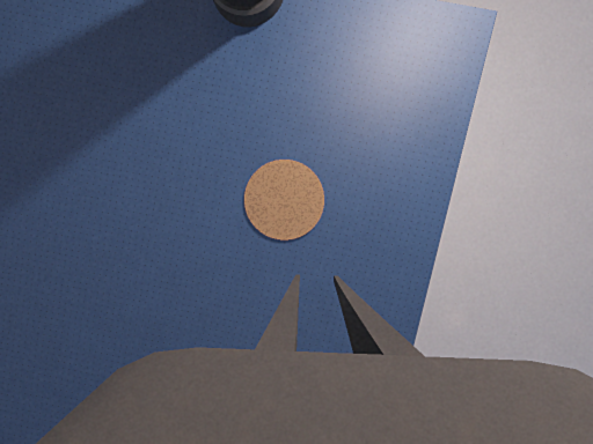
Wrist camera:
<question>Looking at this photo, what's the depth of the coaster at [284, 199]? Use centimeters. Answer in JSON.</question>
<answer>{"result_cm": 28.6}</answer>
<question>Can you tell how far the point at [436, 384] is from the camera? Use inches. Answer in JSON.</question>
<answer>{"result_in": 1.3}</answer>
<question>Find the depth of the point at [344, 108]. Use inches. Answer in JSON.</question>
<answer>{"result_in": 11.0}</answer>
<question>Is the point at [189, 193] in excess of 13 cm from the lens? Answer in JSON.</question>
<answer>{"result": true}</answer>
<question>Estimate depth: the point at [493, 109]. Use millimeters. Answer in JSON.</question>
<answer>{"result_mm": 878}</answer>
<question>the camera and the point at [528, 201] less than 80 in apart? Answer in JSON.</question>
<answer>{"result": true}</answer>
